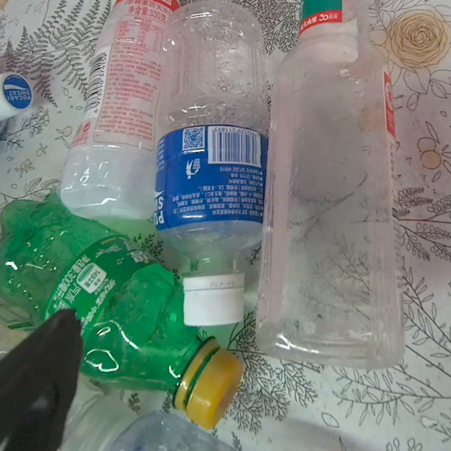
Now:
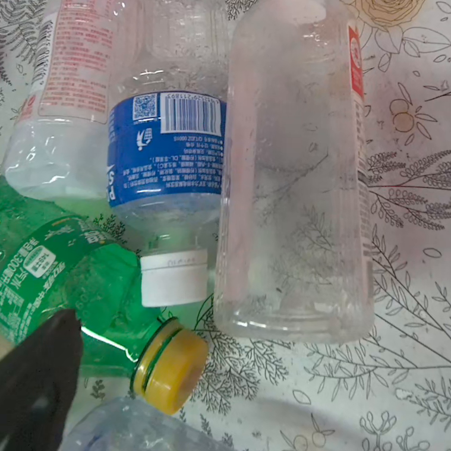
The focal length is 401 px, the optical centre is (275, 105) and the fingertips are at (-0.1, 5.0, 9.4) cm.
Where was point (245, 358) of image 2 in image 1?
[275, 379]
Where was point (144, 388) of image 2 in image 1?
[185, 403]
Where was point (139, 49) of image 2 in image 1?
[188, 84]
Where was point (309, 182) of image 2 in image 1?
[339, 212]
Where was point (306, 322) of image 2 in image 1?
[338, 347]
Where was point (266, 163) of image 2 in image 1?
[300, 194]
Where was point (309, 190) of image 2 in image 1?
[339, 220]
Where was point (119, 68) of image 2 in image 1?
[167, 100]
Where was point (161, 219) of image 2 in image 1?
[198, 242]
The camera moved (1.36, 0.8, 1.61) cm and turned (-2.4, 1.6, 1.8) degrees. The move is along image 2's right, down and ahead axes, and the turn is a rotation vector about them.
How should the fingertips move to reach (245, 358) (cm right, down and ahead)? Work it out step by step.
In image 1: (275, 379)
Lens distortion: small
With the camera's turn undone = (275, 379) rotated by (2.4, -1.6, -1.8) degrees = (272, 355)
Parallax in x = 272 - 245 = 27 px
Pixels from centre = 272 - 275 = -3 px
Depth = (focal length · move right - pixels from centre · move ahead) / parallax = (401 · 1.36 - (-3) · 1.61) / 27 = (545.36 - (-4.83)) / 27 = 550.19 / 27 = 20.4 cm
Right of the camera ≈ -1.5 cm
Down from the camera ≈ 12.1 cm
Offset = (right, down, depth) - fingertips = (-1.5, 12.1, 20.4) - (-0.1, 5.0, 9.4) = (-1.4, 7.1, 11.0) cm
Would closing now pinch that exact spot? no
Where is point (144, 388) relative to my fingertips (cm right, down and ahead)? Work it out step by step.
In image 1: (185, 403)
Lens distortion: small
With the camera's turn undone = (185, 403) rotated by (2.4, -1.6, -1.8) degrees = (185, 382)
Parallax in x = 185 - 144 = 41 px
Pixels from centre = 185 - 275 = -90 px
Depth = (focal length · move right - pixels from centre · move ahead) / parallax = (401 · 1.36 - (-90) · 1.61) / 41 = (545.36 - (-144.9)) / 41 = 690.26 / 41 = 16.8 cm
Right of the camera ≈ -5.5 cm
Down from the camera ≈ 11.1 cm
Offset = (right, down, depth) - fingertips = (-5.5, 11.1, 16.8) - (-0.1, 5.0, 9.4) = (-5.4, 6.1, 7.4) cm
Would closing now pinch that exact spot? no
